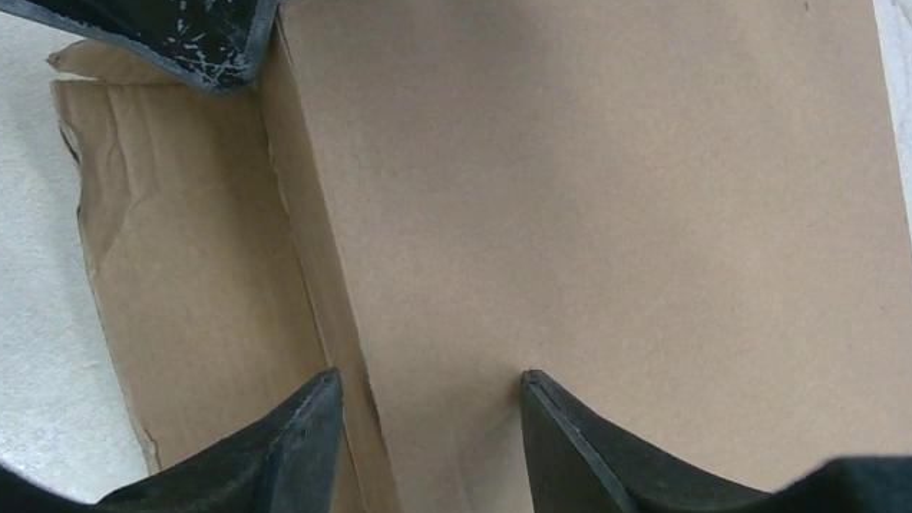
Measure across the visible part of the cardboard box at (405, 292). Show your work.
Actual span: about 24.0 cm
Edge pixels: (108, 340), (904, 213)
Span in pixels = sqrt((904 - 108)^2 + (340 - 213)^2) = 806 px
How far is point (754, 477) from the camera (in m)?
0.174
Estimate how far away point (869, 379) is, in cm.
18.8
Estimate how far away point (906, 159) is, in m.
0.289
